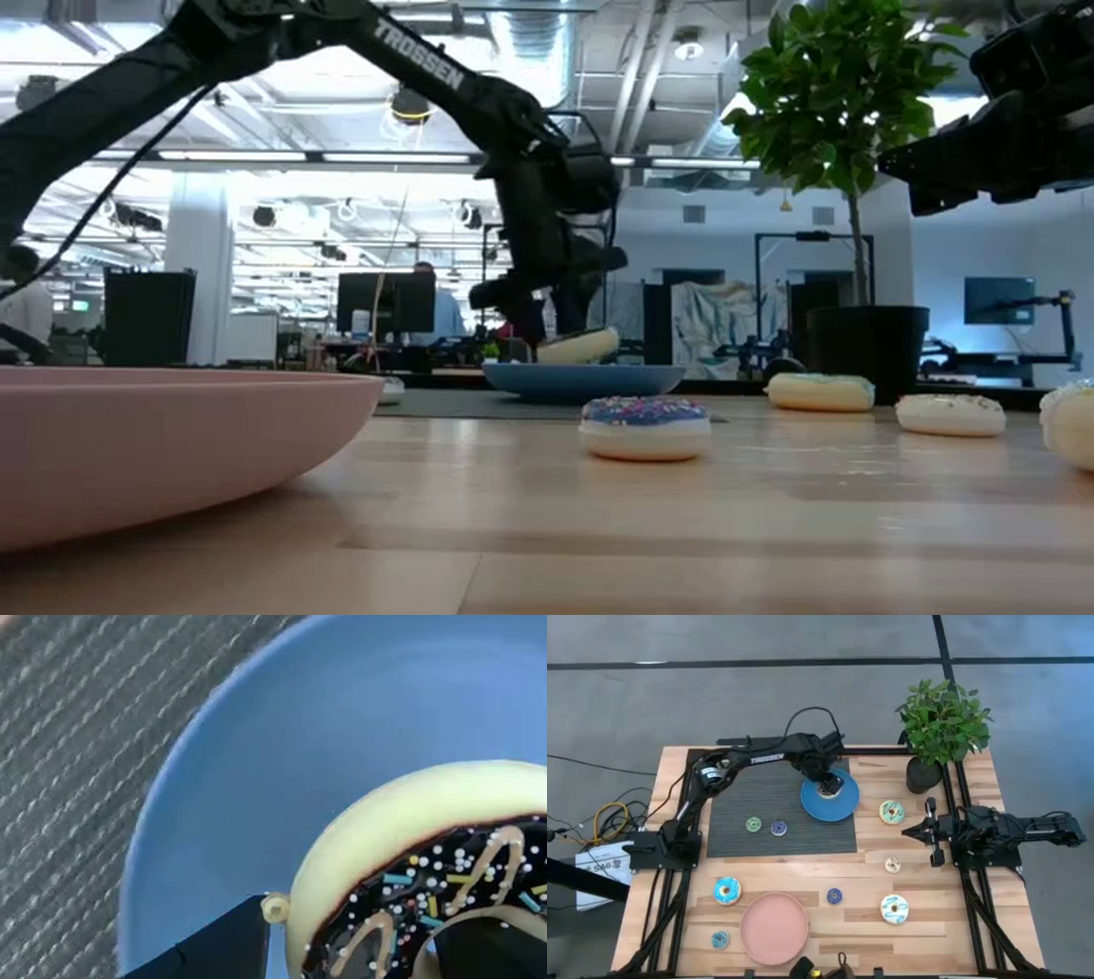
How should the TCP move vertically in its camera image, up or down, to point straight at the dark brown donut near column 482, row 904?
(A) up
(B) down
(A) up
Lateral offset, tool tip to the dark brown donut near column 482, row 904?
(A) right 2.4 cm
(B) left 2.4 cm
(A) right 2.4 cm
